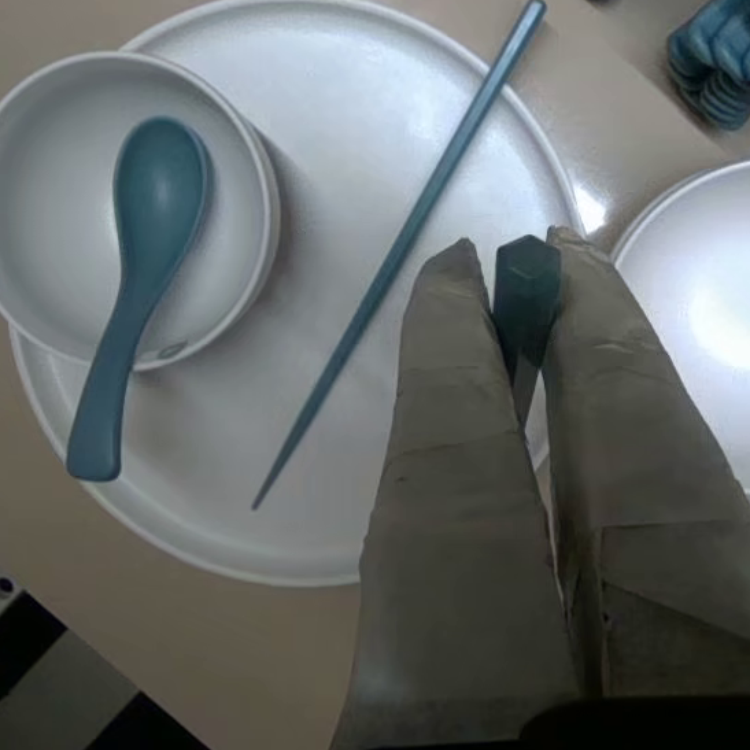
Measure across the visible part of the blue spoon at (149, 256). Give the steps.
True size ~ 13.9 cm
Opposite edges: (112, 480), (173, 119)
Size in pixels = sqrt((173 - 112)**2 + (480 - 119)**2) = 366 px
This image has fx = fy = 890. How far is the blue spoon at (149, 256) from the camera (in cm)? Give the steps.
Distance from the camera = focal length * true size / size in pixels = 890 * 13.9 / 366 = 33.8 cm
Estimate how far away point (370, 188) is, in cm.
36.8
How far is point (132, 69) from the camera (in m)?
0.31
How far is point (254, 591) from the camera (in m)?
0.40
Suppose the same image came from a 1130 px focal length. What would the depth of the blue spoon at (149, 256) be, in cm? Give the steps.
Distance from the camera = focal length * true size / size in pixels = 1130 * 13.9 / 366 = 42.9 cm
